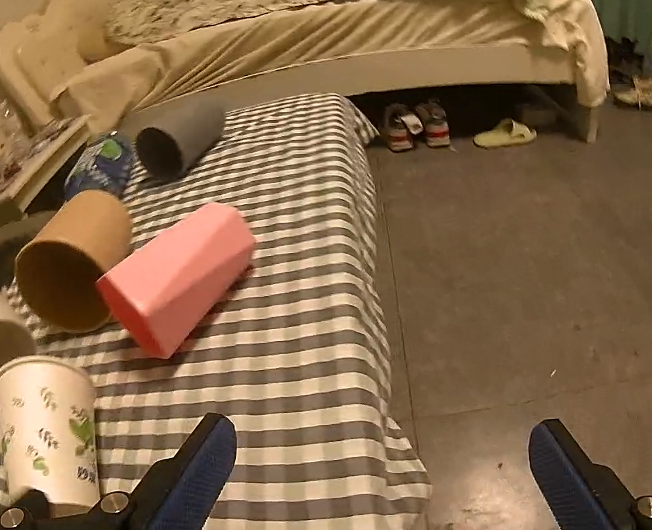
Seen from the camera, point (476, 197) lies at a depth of 44.6 inches.
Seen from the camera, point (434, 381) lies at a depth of 29.1 inches.
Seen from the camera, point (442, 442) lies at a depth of 25.4 inches.
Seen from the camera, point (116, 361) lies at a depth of 9.9 inches.
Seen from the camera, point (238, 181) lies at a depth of 15.4 inches.
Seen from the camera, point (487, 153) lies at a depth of 51.4 inches.
